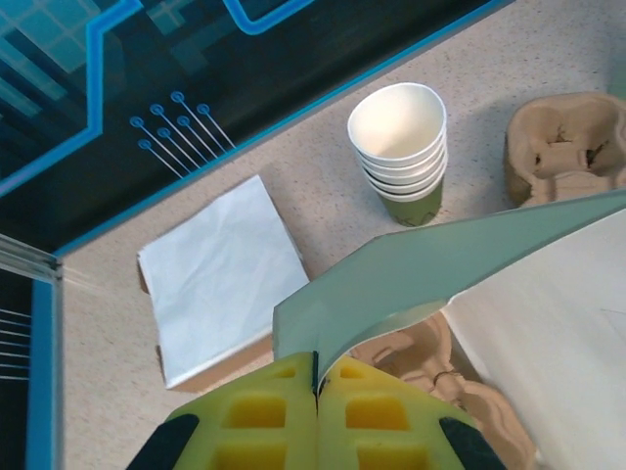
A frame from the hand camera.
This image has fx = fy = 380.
Tell me the distance from the viewpoint to the point at 269,238. In centimeters, please. 47.5 centimetres
Less than 20 centimetres between the lens and the point at 218,367? Answer yes or no. no
How far back from the lens is the point at 250,30, in centimeters? 52.2 centimetres
Estimate the distance from the camera to the point at 148,384. In centimeters, please. 51.8 centimetres
Is the point at 6,333 more than 100 centimetres from where the picture was taken? Answer yes or no. no
From the camera, how far is the point at 267,157, in centimeters? 61.8 centimetres
